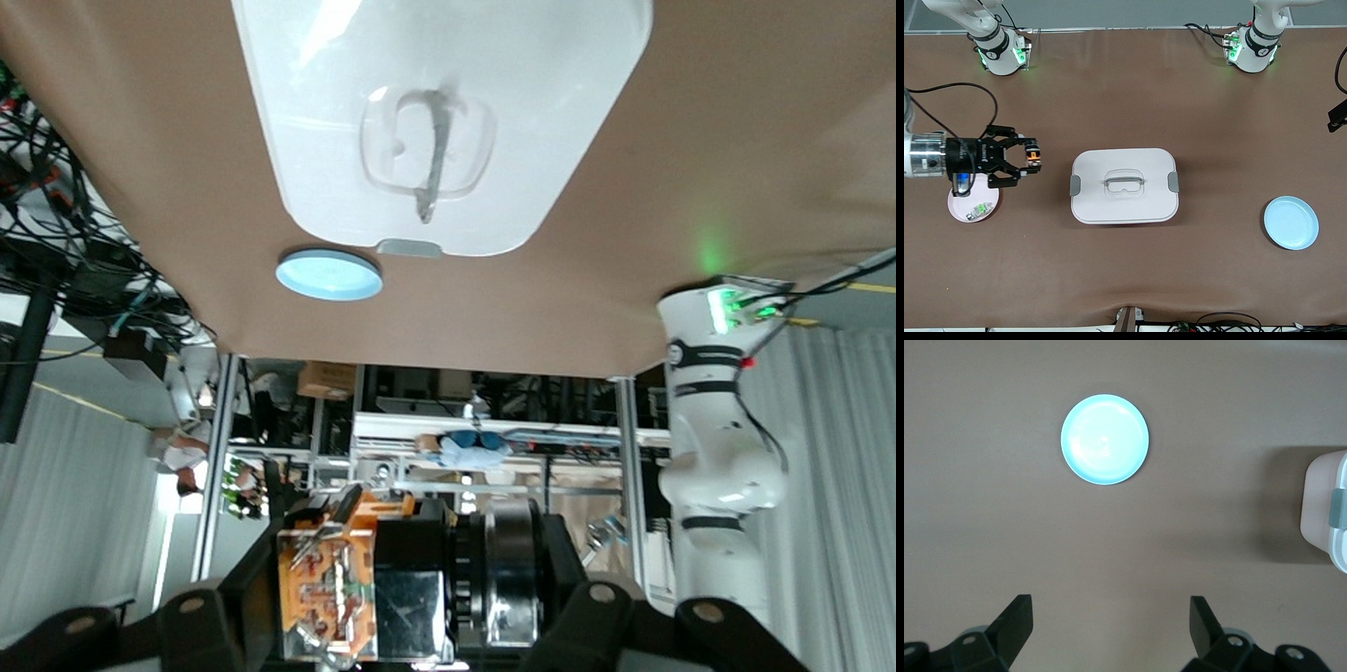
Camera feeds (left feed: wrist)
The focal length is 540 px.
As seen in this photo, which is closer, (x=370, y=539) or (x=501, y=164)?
(x=370, y=539)

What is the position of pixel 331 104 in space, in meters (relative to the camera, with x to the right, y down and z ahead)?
(-0.081, -0.158, 0.364)

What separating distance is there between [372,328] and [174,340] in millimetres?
479

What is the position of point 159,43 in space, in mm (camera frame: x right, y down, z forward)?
(-271, -275, 499)

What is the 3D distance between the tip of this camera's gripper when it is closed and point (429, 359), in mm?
1342

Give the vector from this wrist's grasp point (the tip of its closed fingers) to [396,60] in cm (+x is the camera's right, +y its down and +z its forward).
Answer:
(-2.3, -22.8, 16.3)

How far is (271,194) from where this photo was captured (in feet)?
2.412

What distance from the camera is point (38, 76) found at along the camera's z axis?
0.542m

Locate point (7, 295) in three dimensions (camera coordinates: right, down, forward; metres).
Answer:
(-0.839, -0.082, 1.015)

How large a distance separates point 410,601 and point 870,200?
0.862m

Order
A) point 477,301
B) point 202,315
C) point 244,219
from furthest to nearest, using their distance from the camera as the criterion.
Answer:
1. point 202,315
2. point 477,301
3. point 244,219

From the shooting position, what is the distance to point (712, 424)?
0.915 m

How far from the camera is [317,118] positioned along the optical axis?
378mm

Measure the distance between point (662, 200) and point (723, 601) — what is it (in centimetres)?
71.5

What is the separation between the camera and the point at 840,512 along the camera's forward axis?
2.410 metres

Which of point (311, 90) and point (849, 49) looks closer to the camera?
point (311, 90)

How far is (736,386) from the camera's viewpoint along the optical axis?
0.944 m

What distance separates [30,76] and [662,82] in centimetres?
63.6

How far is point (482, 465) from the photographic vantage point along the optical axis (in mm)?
2879

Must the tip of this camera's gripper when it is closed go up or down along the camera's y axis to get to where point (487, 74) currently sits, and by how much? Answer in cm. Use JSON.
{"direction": "up", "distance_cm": 22.4}

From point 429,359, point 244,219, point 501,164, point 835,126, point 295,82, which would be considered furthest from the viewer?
point 429,359

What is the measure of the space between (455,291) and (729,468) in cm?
56.4

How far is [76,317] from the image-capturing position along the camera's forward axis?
112.1cm

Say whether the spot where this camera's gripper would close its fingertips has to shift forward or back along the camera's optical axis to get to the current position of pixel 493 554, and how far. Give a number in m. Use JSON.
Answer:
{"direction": "back", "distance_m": 0.032}

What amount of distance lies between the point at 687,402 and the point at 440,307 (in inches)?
19.98

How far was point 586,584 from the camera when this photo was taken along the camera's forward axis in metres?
0.114
